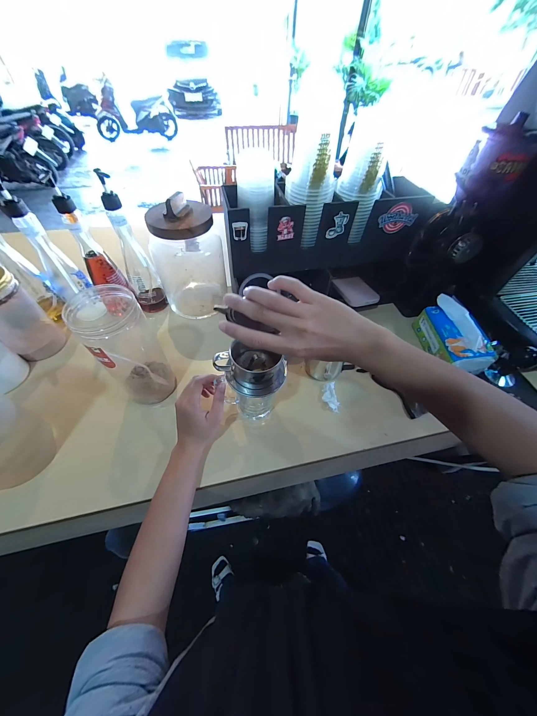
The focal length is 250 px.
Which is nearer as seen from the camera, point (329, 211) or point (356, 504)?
point (329, 211)

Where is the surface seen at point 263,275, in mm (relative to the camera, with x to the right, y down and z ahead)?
(-11, -176, 530)

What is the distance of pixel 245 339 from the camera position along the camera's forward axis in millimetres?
236

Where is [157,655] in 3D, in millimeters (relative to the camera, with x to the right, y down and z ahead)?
(-115, 308, 257)

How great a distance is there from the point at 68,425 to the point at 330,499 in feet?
3.920

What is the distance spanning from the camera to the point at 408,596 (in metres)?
1.053

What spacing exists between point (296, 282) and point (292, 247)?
0.307 meters

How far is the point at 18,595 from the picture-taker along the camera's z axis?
1182mm

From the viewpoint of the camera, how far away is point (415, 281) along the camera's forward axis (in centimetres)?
58.7

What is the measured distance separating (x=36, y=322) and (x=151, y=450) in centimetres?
37.0

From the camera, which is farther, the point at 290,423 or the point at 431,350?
the point at 431,350

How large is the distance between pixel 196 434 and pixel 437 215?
2.153 feet

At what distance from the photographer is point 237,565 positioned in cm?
111.4

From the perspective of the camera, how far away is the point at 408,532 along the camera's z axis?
1.193 metres

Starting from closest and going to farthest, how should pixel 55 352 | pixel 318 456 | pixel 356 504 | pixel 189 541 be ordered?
pixel 318 456
pixel 55 352
pixel 189 541
pixel 356 504

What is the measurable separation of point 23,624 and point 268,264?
6.446ft

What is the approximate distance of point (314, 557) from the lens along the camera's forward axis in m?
1.107

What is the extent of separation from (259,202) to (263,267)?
0.117 m

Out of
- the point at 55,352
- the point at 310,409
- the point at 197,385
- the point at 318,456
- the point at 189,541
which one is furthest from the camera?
the point at 189,541

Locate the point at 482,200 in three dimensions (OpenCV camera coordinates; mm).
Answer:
(386, -284, 449)

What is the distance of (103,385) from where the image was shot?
488mm

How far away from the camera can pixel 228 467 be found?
1.344ft
